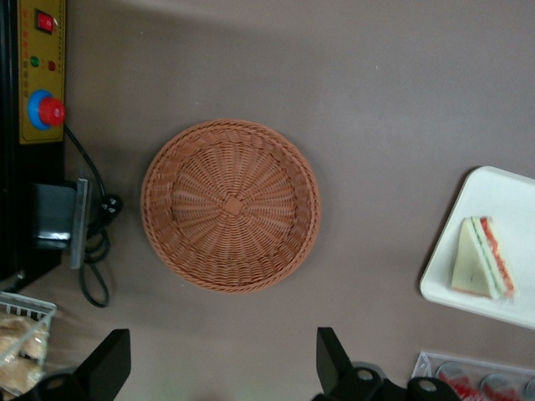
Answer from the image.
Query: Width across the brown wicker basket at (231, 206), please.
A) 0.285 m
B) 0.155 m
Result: A
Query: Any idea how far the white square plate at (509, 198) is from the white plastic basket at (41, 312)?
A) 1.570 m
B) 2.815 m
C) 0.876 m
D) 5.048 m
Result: C
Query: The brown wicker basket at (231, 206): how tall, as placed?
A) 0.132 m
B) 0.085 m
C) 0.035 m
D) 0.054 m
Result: D
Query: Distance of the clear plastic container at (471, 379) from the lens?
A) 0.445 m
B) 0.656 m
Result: B
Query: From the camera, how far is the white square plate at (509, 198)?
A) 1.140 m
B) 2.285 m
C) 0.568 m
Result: C
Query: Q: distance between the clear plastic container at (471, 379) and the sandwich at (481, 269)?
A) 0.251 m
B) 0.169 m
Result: A
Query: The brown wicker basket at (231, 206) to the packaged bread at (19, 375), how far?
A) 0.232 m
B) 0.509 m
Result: B
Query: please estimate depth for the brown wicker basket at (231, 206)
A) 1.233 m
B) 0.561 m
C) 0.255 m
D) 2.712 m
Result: B
